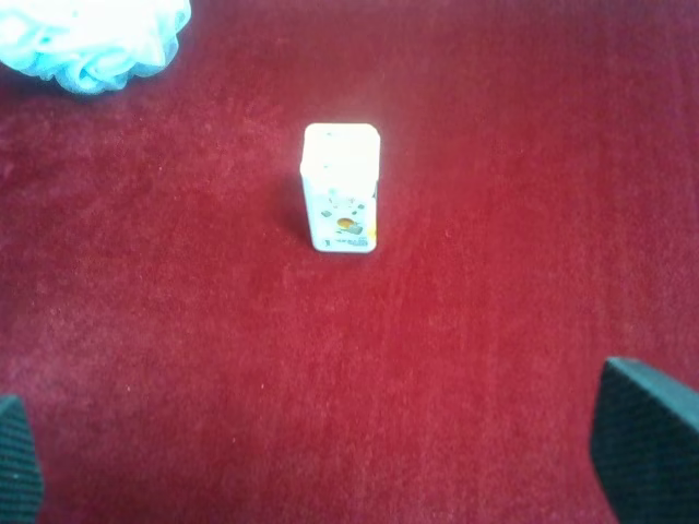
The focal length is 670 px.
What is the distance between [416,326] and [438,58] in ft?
0.793

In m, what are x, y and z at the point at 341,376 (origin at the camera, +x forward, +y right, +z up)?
(0.391, -0.009, -0.059)

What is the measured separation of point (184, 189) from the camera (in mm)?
471

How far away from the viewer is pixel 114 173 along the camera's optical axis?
482 mm

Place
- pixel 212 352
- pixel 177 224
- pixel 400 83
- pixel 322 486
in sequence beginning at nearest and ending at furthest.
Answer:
pixel 322 486 → pixel 212 352 → pixel 177 224 → pixel 400 83

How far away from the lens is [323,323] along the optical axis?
1.343ft

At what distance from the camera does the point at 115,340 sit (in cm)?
41.0

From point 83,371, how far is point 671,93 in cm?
45.1

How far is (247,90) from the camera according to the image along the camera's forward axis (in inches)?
20.57

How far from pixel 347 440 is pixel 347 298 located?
0.296 ft

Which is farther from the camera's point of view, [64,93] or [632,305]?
[64,93]

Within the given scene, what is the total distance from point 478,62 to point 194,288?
284 millimetres

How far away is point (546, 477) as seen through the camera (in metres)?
0.355

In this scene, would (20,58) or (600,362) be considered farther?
(20,58)

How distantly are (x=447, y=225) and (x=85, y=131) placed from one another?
279 millimetres

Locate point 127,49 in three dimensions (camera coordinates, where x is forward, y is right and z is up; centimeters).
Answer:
(50.3, -17.0, 16.8)

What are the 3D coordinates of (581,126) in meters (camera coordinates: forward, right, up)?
(0.488, 0.163, 0.108)

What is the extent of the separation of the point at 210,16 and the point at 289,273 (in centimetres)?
27.2

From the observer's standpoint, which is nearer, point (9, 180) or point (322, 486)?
point (322, 486)

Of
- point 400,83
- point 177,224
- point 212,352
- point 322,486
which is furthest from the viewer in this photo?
point 400,83

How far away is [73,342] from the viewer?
1.345 feet

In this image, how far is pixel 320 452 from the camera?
1.206 ft

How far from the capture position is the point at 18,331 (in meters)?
0.416
